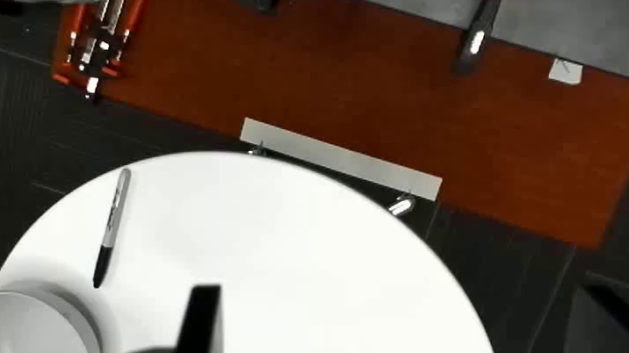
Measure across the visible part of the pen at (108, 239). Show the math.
Physical span: about 13.7 cm
Edge pixels: (96, 287), (127, 169)
Span in the image = sqrt((127 - 96)^2 + (287 - 169)^2) = 122 px
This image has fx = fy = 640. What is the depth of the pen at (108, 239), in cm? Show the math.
Depth = focal length * physical span / span in the image = 640 * 13.7 / 122 = 71.9 cm
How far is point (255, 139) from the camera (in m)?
1.40
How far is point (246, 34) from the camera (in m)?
1.35
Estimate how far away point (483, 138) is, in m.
1.34
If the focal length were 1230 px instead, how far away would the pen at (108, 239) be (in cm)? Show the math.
Depth = focal length * physical span / span in the image = 1230 * 13.7 / 122 = 138.1 cm
